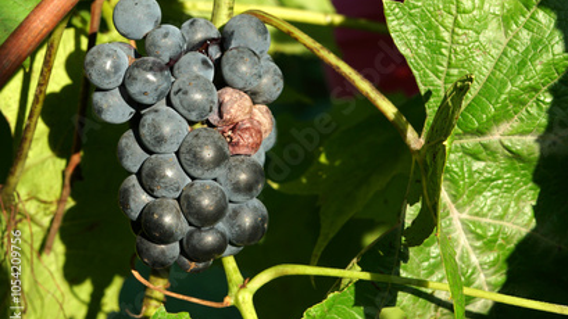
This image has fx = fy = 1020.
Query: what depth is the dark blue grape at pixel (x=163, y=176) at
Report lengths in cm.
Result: 32.0
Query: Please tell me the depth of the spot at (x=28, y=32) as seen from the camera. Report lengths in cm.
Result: 29.8
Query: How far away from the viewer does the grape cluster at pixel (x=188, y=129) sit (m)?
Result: 0.325
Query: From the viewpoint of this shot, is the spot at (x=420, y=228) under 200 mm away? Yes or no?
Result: No
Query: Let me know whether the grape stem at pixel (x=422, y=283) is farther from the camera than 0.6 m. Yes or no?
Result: No
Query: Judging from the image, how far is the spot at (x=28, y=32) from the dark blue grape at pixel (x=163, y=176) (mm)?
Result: 60
